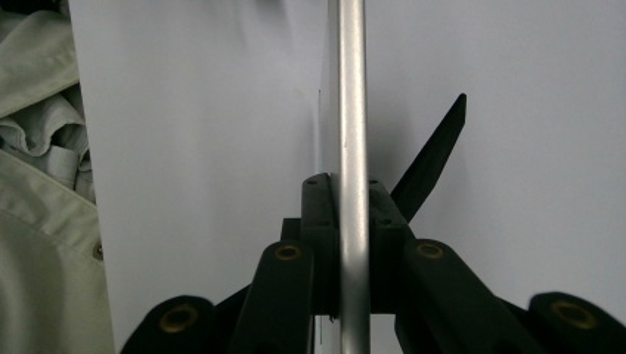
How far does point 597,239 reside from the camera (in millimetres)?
245

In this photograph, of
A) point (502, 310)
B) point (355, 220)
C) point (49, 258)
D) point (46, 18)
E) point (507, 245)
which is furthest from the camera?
point (46, 18)

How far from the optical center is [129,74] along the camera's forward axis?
24.9 cm

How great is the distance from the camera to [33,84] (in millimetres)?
280

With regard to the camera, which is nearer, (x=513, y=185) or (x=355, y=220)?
(x=355, y=220)

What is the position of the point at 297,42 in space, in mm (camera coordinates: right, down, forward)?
(-12, -106, 251)

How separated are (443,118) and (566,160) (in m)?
0.105

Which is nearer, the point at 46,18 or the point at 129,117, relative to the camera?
the point at 129,117

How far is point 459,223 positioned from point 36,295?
0.346 meters

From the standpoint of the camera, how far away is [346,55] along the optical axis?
7.8 cm

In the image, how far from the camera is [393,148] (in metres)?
0.246

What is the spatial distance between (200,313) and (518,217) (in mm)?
260

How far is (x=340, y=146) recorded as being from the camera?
7.7cm

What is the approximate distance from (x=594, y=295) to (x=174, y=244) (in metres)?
0.321

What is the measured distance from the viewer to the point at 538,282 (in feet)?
0.796

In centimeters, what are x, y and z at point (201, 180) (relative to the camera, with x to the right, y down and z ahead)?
(-8.5, 0.3, 24.5)

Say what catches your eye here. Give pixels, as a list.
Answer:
- black stand leg (436, 155)

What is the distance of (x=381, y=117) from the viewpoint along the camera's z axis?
9.77 inches
